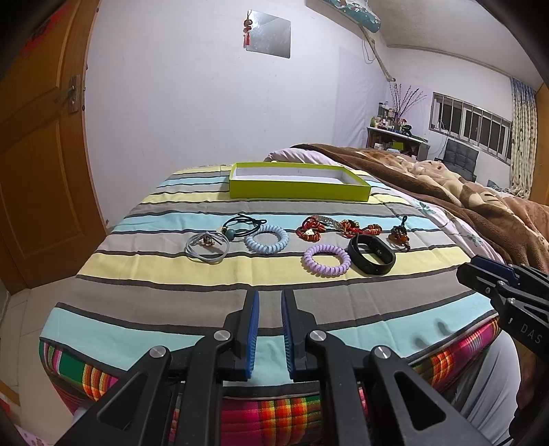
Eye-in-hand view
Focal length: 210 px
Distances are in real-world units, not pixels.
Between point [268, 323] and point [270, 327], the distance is 0.004 m.
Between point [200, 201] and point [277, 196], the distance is 0.142 m.
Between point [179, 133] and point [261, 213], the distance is 1.161 m.
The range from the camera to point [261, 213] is 0.329 m.
